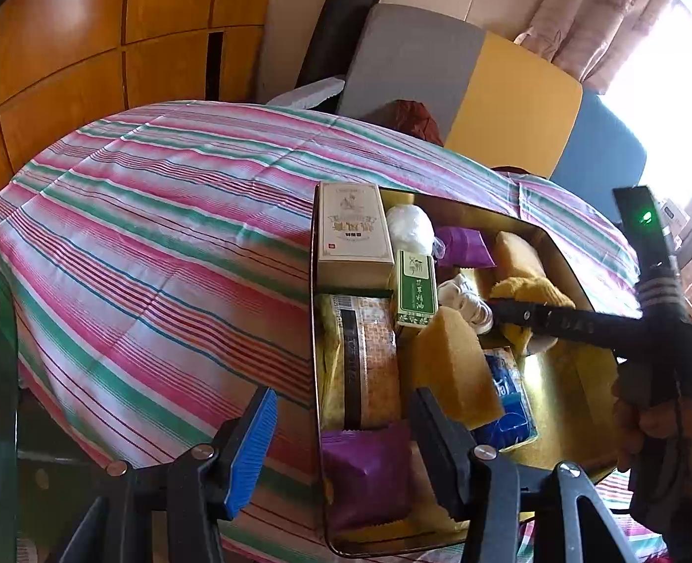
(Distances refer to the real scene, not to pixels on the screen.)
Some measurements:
Going straight from the spot at x=581, y=272 to the spot at x=233, y=116 covers 65.7 cm.
From where the picture was taken, the spot at x=581, y=272 is about 38.8 cm away.
As for the spot at x=445, y=449 and the spot at x=233, y=116, the farther away is the spot at x=233, y=116.
From the spot at x=504, y=315 to the spot at x=556, y=276 it is 14.3 cm.
